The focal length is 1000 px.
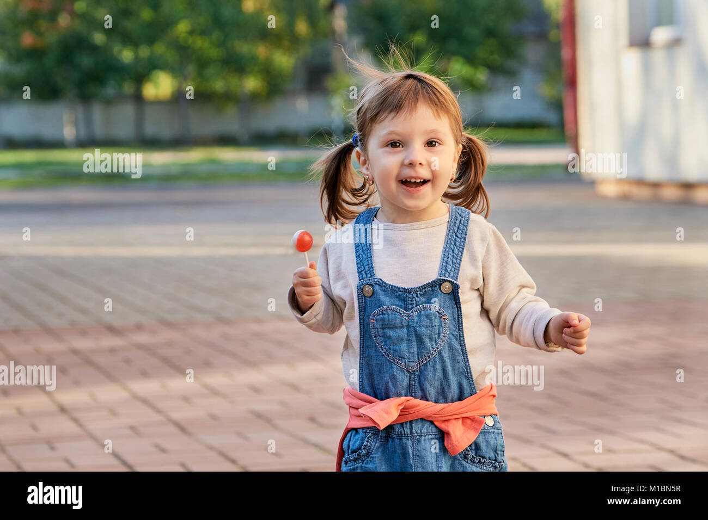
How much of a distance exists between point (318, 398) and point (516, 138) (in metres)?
35.3

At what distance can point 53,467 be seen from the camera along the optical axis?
12.6 ft

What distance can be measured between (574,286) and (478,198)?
534cm

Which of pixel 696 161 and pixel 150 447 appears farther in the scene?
pixel 696 161

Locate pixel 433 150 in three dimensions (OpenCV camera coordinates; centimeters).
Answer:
(18, -25, 229)

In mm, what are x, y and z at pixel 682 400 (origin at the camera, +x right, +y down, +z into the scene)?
(1514, 650, 4629)

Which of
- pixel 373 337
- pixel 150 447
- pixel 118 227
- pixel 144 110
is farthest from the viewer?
pixel 144 110

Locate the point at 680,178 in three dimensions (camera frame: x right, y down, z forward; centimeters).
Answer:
(448, -112, 1375)

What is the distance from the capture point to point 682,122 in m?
13.5

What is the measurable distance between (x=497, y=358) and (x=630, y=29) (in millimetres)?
10277

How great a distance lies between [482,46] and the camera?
140 feet

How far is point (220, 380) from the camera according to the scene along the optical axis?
5.18 metres

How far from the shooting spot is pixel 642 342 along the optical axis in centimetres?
584

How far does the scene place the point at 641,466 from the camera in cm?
374

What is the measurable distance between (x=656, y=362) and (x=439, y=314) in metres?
3.43

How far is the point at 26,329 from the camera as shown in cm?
658

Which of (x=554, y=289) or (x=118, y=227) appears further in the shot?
(x=118, y=227)

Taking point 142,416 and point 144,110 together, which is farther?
point 144,110

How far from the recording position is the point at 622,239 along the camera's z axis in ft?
34.1

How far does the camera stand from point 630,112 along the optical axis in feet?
48.5

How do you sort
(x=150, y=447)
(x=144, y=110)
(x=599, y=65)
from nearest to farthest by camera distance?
(x=150, y=447)
(x=599, y=65)
(x=144, y=110)

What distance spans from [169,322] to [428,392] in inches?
185

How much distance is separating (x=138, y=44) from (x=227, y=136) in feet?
30.3
